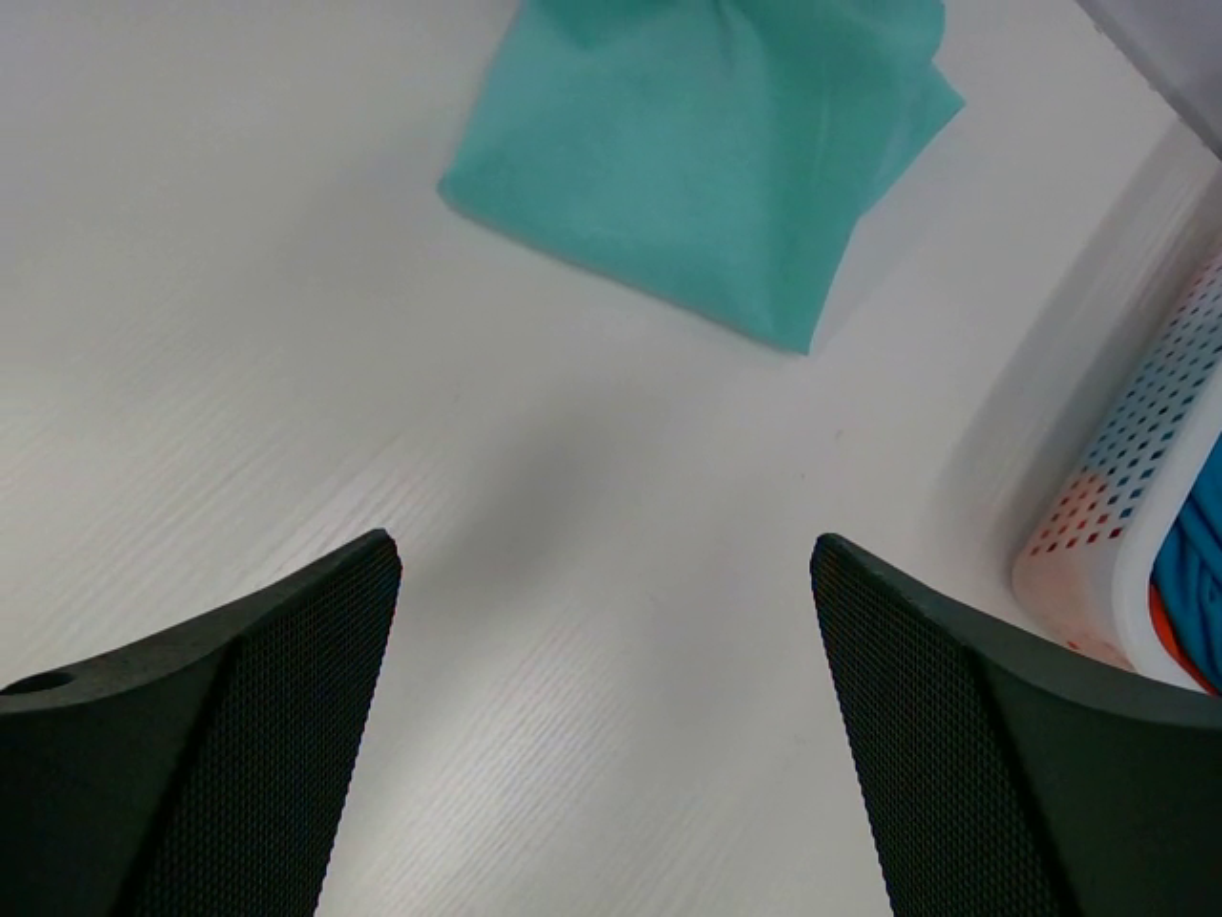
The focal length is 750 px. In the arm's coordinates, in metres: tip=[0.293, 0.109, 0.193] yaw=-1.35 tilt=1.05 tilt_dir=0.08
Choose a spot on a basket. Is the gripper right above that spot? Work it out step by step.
Basket: at (1083, 564)
Going straight down, the gripper lands at: (512, 562)
Offset right in the image ~ 0.228 m
Offset up in the image ~ 0.000 m
Image right, in the arm's axes = (cos(yaw), sin(yaw)) = (cos(-1.35), sin(-1.35)) = (0.219, -0.976)
Image up, in the arm's axes = (-sin(yaw), cos(yaw)) = (0.976, 0.219)
Move = offset right * image right + offset up * image up = 0.228 * (0.219, -0.976) + 0.000 * (0.976, 0.219) = (0.050, -0.223) m
Target = tip + move = (0.293, 0.109) + (0.050, -0.223) = (0.343, -0.114) m
Distance to move = sqrt(0.050**2 + (-0.223)**2) = 0.229 m
Lined up (within 0.02 m)? 0.229 >= 0.02, so no
